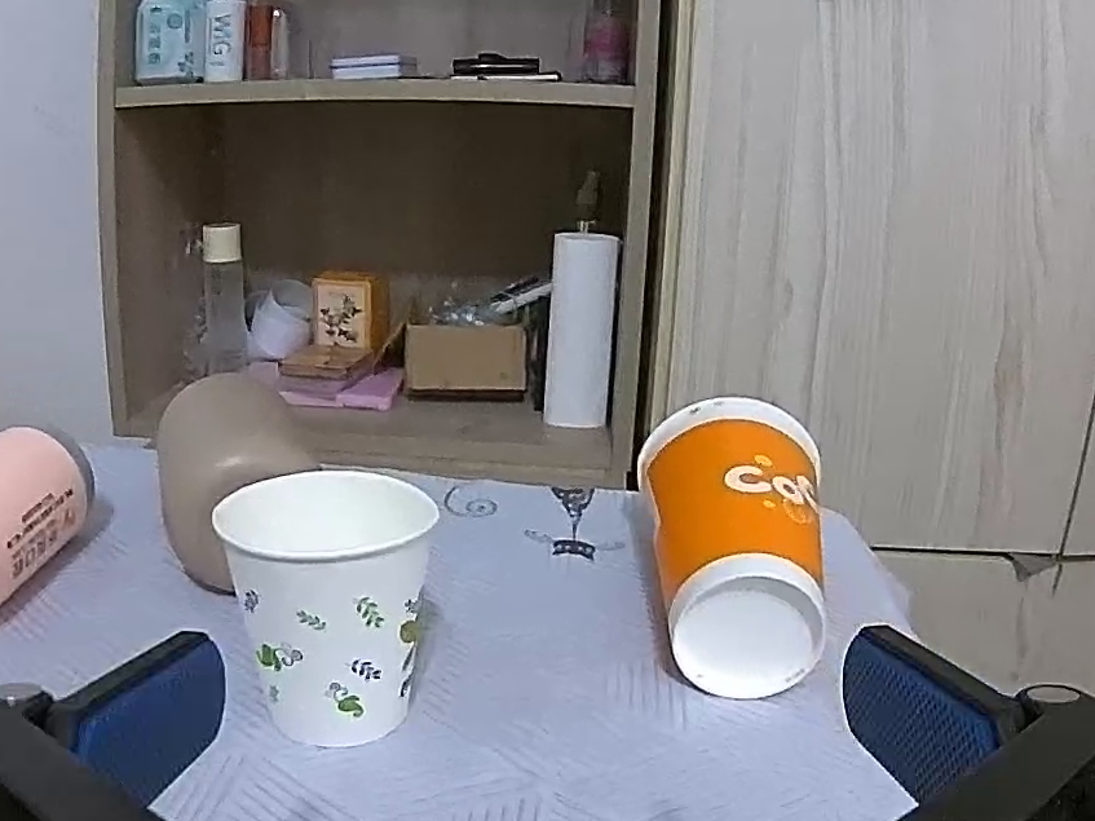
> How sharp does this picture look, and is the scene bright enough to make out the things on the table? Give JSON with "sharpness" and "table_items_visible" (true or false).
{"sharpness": "somewhat soft", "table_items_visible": true}
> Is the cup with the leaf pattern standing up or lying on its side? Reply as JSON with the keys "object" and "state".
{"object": "leaf-patterned cup", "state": "standing upright"}
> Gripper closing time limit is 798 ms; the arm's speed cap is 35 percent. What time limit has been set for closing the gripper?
798 ms
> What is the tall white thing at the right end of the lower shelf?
A white cylinder, like a paper towel roll
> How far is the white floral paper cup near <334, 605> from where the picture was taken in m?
0.300 m
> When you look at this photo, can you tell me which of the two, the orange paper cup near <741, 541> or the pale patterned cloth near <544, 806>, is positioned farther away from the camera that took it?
the orange paper cup
